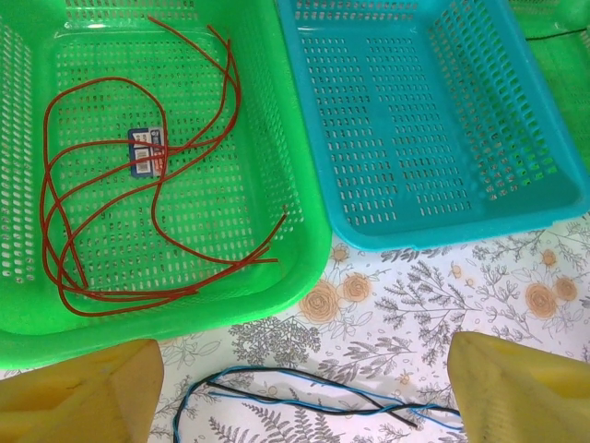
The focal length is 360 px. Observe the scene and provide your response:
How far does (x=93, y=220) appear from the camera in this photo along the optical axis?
32.9cm

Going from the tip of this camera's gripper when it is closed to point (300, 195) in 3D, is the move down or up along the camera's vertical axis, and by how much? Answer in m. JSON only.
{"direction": "up", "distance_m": 0.056}

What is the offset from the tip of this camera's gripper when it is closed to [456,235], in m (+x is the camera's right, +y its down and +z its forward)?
(0.125, -0.023, 0.191)

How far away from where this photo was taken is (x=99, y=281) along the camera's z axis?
31.5 centimetres

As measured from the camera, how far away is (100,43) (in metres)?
0.389

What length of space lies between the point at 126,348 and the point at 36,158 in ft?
1.075

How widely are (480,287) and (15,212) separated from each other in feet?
1.480

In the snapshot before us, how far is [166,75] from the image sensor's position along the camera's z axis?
39.4 cm

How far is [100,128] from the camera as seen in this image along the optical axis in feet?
1.178

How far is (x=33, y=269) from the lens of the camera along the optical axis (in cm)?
29.5

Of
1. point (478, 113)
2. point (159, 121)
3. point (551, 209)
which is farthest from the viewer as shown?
point (478, 113)

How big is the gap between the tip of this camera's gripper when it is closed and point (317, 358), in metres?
0.260

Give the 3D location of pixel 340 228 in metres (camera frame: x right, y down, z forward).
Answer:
(0.031, 0.005, 0.266)

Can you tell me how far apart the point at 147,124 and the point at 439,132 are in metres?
0.341

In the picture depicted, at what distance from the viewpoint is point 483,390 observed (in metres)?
0.078

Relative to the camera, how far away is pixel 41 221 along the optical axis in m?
0.313

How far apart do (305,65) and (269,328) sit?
0.779 ft

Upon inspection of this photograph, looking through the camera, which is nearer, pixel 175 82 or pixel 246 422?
pixel 246 422

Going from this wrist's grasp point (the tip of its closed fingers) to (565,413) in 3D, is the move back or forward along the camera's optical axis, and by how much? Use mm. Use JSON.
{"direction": "back", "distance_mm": 36}

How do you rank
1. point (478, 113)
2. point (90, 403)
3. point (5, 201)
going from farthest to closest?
point (478, 113)
point (5, 201)
point (90, 403)

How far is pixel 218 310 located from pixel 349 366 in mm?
163

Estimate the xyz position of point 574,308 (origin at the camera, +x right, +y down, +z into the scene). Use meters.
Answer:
(0.319, 0.100, 0.410)

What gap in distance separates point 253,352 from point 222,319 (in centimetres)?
10.5

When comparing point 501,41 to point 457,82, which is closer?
point 501,41

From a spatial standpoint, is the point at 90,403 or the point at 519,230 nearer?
the point at 90,403

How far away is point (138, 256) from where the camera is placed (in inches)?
12.98

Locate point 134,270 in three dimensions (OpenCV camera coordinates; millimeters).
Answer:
(-149, 44, 324)
